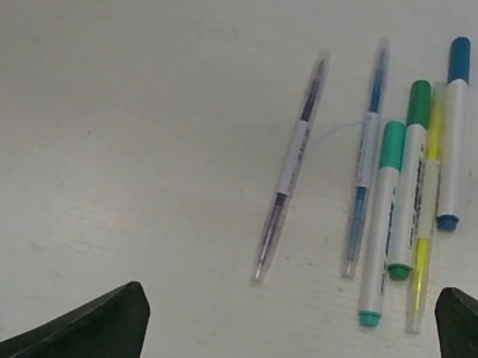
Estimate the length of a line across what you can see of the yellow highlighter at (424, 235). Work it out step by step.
Real size: about 15.2 cm
Edge pixels: (413, 333), (443, 87)
Size in pixels = sqrt((443 - 413)^2 + (333 - 87)^2) = 248 px
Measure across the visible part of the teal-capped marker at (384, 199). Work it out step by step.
Real size: about 12.4 cm
Edge pixels: (368, 327), (394, 122)
Size in pixels = sqrt((394 - 368)^2 + (327 - 122)^2) = 207 px
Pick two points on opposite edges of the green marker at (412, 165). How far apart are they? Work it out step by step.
Real size: about 12.4 cm
Edge pixels: (398, 280), (424, 80)
Size in pixels = sqrt((424 - 398)^2 + (280 - 80)^2) = 202 px
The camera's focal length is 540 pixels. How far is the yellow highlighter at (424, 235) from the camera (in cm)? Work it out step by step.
Distance = focal length * real size / size in pixels = 540 * 15.2 / 248 = 33.1 cm
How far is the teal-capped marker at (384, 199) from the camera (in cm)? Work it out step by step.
Distance = focal length * real size / size in pixels = 540 * 12.4 / 207 = 32.3 cm
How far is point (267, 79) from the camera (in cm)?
34.7
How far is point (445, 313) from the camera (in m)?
0.147
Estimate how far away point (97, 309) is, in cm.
12.2
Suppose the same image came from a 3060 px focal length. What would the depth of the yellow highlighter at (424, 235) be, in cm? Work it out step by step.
Distance = focal length * real size / size in pixels = 3060 * 15.2 / 248 = 187.5 cm
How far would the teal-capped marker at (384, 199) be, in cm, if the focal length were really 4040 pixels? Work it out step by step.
Distance = focal length * real size / size in pixels = 4040 * 12.4 / 207 = 242.0 cm
